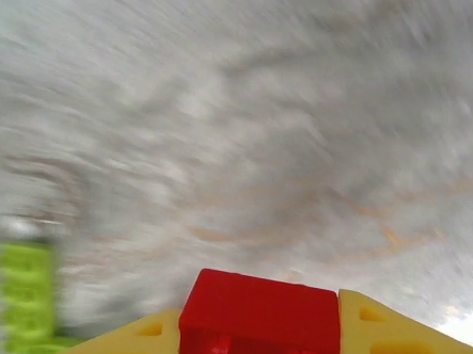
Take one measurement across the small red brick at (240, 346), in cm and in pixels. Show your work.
Actual span ≈ 2.7 cm
Endpoints: (180, 346), (339, 346)
Span in pixels = 339 − 180 = 159 px
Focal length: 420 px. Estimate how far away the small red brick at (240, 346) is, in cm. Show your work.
Depth = focal length × actual span ÷ span in pixels = 420 × 2.7 ÷ 159 = 7.1 cm
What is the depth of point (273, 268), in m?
0.182
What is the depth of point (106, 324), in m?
0.215
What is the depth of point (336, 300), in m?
0.081
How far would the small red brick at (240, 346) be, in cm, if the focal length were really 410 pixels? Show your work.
Depth = focal length × actual span ÷ span in pixels = 410 × 2.7 ÷ 159 = 7.0 cm
